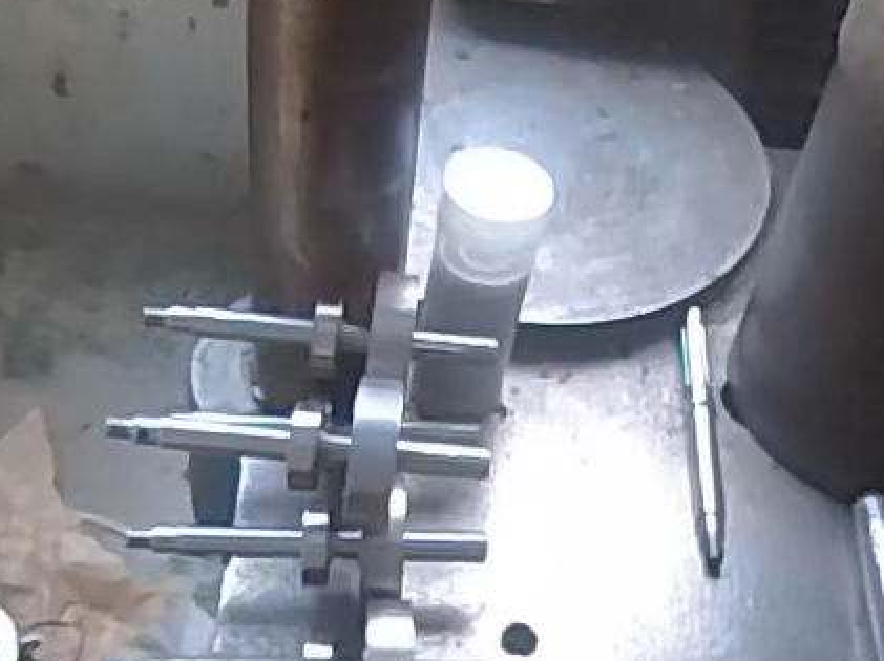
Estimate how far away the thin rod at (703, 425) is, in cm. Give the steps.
Endpoints: (689, 308), (716, 578)
Physical span ≈ 12.0 cm
Span in pixels = √((716 - 689)² + (578 - 308)²) = 271 px
Focal length ≈ 1270 px
Distance from the camera = focal length × physical span / span in pixels = 1270 × 12.0 / 271 = 56.2 cm
